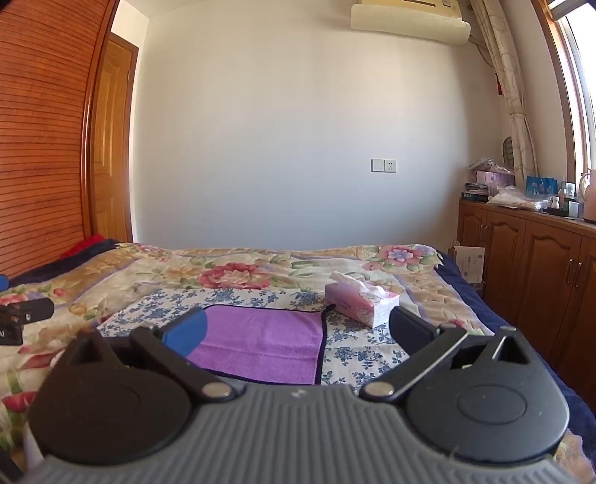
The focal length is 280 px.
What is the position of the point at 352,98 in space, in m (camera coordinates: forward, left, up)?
(1.651, -0.358, 0.988)

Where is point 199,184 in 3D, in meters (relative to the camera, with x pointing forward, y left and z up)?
(1.872, 0.722, 0.432)

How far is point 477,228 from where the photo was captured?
147.6 centimetres

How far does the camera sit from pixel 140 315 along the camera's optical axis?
557 mm

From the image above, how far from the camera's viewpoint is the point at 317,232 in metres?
1.88

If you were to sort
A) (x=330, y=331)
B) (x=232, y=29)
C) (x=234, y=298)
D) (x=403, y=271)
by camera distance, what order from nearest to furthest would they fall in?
(x=330, y=331) → (x=234, y=298) → (x=403, y=271) → (x=232, y=29)

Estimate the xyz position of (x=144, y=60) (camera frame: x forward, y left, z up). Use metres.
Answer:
(1.664, 1.310, 1.556)

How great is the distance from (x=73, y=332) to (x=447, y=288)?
102.8 cm

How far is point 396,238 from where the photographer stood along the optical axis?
1837 mm

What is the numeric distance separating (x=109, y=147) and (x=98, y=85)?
889 millimetres

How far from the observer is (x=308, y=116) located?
1.71 m

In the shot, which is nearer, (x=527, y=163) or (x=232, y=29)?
(x=527, y=163)

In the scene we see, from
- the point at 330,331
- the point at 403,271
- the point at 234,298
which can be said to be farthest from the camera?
the point at 403,271

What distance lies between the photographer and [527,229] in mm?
971

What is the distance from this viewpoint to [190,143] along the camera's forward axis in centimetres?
180.8

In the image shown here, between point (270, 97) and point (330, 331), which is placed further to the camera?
point (270, 97)

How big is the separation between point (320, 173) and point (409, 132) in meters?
0.69

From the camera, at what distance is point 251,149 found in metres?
1.79

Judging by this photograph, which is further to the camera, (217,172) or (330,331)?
(217,172)

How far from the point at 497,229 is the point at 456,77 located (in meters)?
1.18

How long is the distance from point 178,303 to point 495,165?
1824 mm

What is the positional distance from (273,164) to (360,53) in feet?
3.37

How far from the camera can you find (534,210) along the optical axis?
95.1 centimetres
